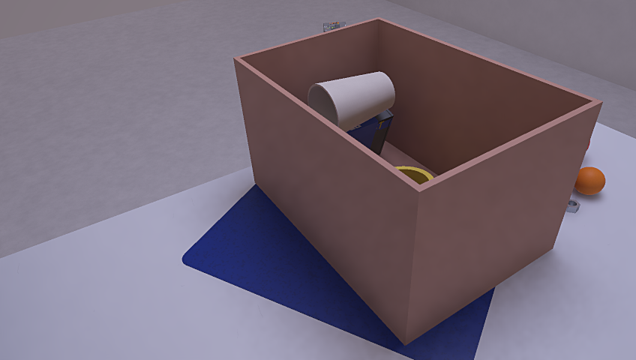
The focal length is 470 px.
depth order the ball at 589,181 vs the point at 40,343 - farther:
The ball at 589,181.
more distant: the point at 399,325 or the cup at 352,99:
The cup at 352,99.
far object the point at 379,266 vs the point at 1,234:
The point at 1,234.
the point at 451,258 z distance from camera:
19.0 inches.
